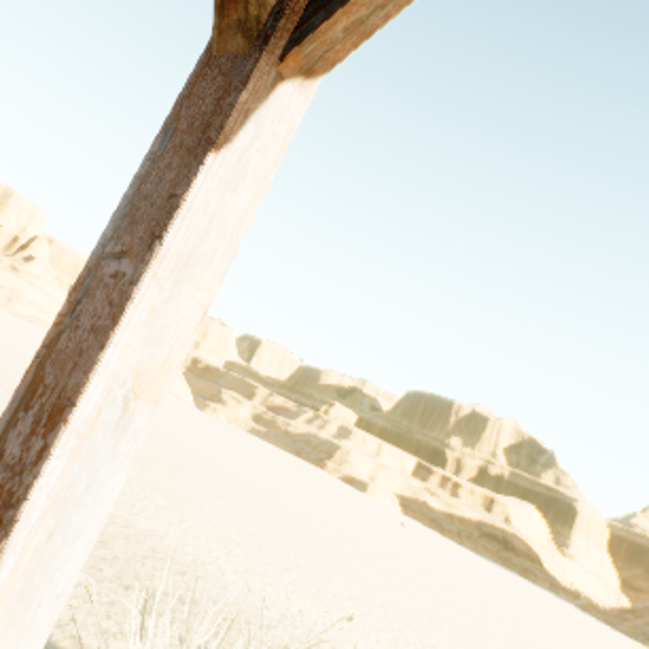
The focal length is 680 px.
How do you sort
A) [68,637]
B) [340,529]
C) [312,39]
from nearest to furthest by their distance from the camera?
[312,39] < [68,637] < [340,529]

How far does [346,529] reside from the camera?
31.2 m

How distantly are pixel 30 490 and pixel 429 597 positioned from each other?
22.7m

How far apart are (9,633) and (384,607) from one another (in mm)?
15530

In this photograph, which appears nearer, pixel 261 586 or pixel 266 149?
pixel 266 149

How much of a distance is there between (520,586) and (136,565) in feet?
238

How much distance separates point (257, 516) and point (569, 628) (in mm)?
32495

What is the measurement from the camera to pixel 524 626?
2996cm

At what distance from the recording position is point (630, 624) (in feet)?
275

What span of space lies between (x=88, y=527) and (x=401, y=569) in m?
26.5

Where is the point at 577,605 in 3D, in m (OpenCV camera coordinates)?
(26.48, 29.62, 87.34)

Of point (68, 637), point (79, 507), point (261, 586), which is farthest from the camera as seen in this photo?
point (261, 586)

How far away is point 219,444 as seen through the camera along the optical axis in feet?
149

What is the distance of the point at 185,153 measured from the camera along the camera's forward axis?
3.93 feet

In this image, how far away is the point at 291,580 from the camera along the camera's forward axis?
509 inches

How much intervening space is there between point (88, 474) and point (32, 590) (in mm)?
191

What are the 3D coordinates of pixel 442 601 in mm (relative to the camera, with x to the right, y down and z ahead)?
(3170, 7962, 22958)

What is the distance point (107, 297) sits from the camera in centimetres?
115

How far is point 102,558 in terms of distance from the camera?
790 centimetres

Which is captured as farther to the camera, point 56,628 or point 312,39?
point 56,628

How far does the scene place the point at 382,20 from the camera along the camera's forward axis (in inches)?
50.0

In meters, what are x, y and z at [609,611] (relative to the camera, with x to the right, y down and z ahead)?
(29.29, 29.60, 86.15)

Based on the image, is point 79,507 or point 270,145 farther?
point 270,145
